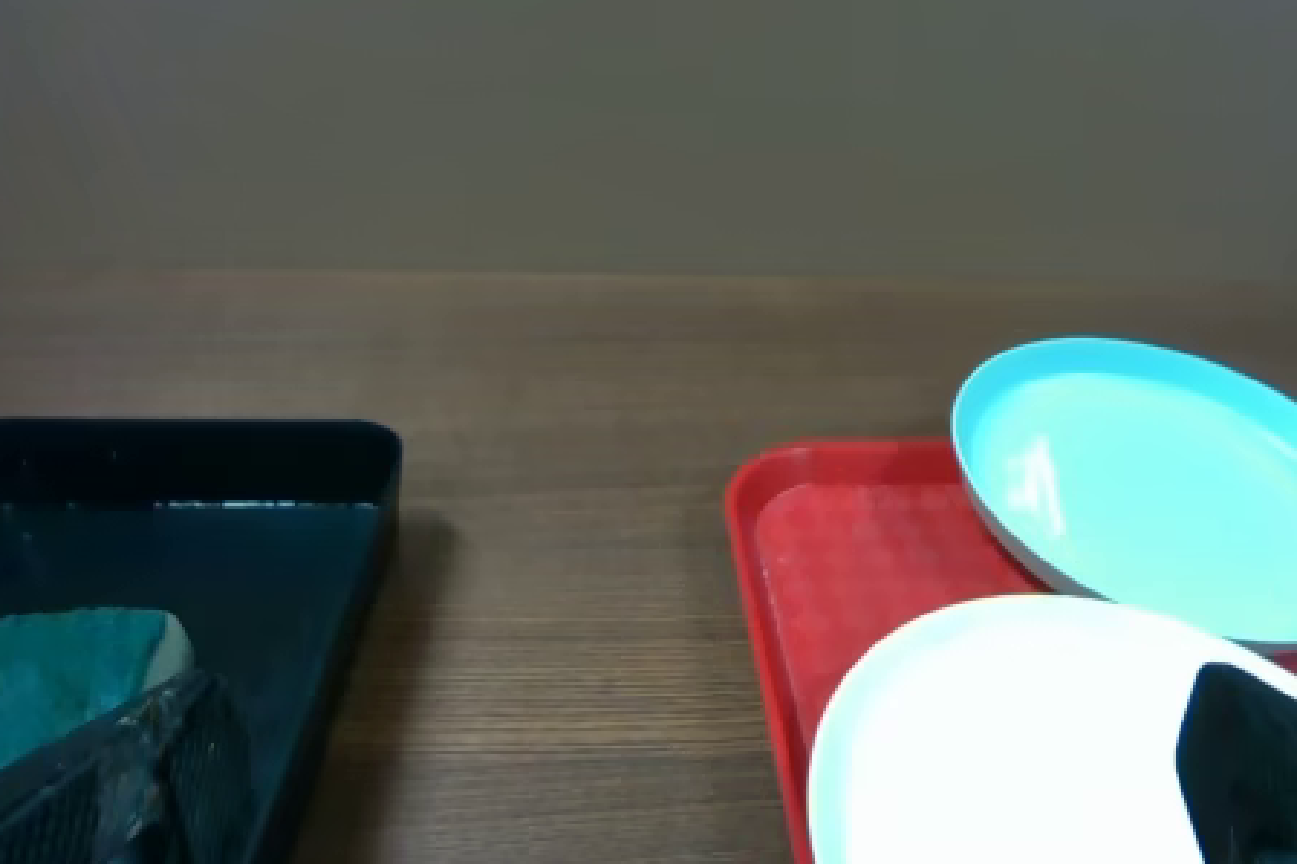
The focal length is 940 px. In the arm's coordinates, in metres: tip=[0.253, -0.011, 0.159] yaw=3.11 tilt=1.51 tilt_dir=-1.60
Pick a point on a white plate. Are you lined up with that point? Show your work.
White plate: at (992, 758)
Spot straight below the gripper: below the image
Error right in the image ≈ 0.097 m
Error up in the image ≈ 0.133 m
Image right, in the arm's axes = (cos(yaw), sin(yaw)) = (cos(3.11), sin(3.11)) = (-1.000, 0.032)
Image up, in the arm's axes = (-sin(yaw), cos(yaw)) = (-0.032, -1.000)
Move = error right × image right + error up × image up = 0.097 × (-1.000, 0.032) + 0.133 × (-0.032, -1.000) = (-0.101, -0.130) m
New position = tip + move = (0.253, -0.011) + (-0.101, -0.130) = (0.152, -0.141) m
Length of the move = √((-0.101)² + (-0.130)²) = 0.165 m
Lined up (within 0.02 m)? 0.165 ≥ 0.02, so no
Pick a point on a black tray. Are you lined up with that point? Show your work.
Black tray: at (209, 518)
Spot straight below the gripper: below the image
Error right in the image ≈ -0.193 m
Error up in the image ≈ 0.232 m
Image right, in the arm's axes = (cos(yaw), sin(yaw)) = (cos(3.11), sin(3.11)) = (-1.000, 0.032)
Image up, in the arm's axes = (-sin(yaw), cos(yaw)) = (-0.032, -1.000)
Move = error right × image right + error up × image up = -0.193 × (-1.000, 0.032) + 0.232 × (-0.032, -1.000) = (0.186, -0.238) m
New position = tip + move = (0.253, -0.011) + (0.186, -0.238) = (0.439, -0.249) m
Length of the move = √(0.186² + (-0.238)²) = 0.302 m
Lined up (within 0.02 m)? 0.302 ≥ 0.02, so no
